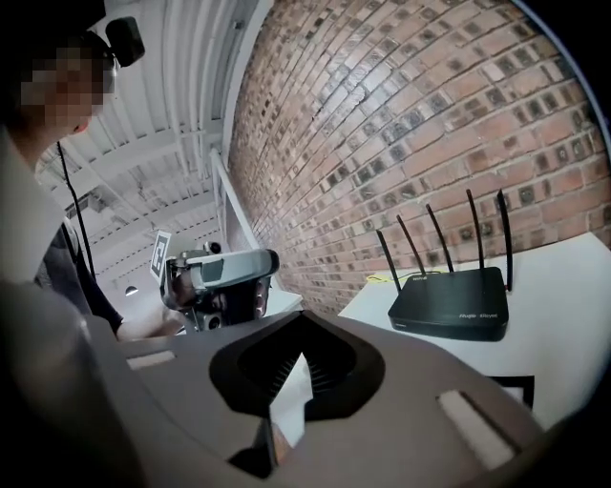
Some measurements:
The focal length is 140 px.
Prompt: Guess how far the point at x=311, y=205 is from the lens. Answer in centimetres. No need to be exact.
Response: Estimated at 79 cm.

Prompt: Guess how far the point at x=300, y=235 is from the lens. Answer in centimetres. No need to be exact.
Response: Estimated at 101 cm.

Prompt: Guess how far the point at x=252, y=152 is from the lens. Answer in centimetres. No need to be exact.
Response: Estimated at 106 cm.

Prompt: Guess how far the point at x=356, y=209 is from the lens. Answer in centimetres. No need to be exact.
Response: Estimated at 58 cm.

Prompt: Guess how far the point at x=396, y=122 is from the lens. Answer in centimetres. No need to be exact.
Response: Estimated at 32 cm.

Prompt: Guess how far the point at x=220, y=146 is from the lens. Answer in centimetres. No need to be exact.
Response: Estimated at 159 cm.

